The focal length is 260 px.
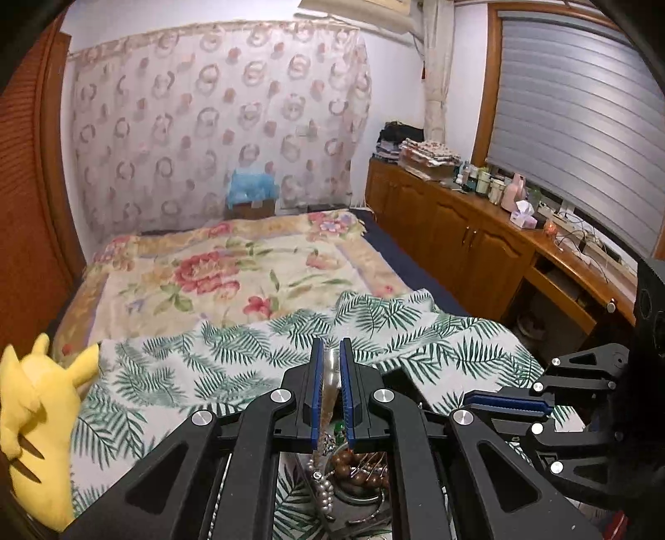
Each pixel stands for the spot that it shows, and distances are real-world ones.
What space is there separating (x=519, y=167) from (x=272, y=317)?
174.7cm

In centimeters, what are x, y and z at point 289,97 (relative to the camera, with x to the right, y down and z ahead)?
(-30.9, -132.4, 146.1)

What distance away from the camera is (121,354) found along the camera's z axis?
1.406ft

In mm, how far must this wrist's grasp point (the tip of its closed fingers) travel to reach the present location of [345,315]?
526

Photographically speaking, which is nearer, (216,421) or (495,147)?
(216,421)

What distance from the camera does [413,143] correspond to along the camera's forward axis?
1512 mm

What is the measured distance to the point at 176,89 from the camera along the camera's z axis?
1084mm

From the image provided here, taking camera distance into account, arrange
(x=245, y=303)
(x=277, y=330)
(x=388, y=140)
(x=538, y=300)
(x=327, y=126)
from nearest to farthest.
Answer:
(x=277, y=330)
(x=245, y=303)
(x=538, y=300)
(x=327, y=126)
(x=388, y=140)

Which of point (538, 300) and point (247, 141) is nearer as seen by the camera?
point (538, 300)

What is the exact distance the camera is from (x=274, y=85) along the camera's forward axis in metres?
1.364

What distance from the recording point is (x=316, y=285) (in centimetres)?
89.3

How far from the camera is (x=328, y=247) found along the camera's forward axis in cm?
112.1

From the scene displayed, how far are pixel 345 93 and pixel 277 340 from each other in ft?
6.044

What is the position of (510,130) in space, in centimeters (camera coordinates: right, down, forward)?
(121.7, -104.3, 119.7)

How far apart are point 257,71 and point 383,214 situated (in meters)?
1.493

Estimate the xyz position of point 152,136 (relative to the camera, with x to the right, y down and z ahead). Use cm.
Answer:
(-121.8, -99.1, 119.9)

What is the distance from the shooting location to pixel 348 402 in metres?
0.079

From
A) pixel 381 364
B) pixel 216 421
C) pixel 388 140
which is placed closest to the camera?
pixel 216 421

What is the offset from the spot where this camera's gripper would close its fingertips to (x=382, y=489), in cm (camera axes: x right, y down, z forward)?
(4.3, 14.3, 3.3)

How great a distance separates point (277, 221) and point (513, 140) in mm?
1644

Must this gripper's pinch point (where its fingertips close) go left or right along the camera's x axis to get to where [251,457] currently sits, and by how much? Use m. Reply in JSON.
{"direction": "left", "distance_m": 0.021}

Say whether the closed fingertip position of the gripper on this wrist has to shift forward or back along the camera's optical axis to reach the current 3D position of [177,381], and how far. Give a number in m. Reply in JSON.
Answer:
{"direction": "forward", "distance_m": 0.308}

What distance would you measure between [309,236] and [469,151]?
139.8 centimetres

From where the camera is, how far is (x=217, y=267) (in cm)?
92.4

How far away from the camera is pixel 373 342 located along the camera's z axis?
56.1cm

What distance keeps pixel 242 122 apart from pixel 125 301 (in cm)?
142.1

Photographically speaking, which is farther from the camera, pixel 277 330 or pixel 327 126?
pixel 327 126
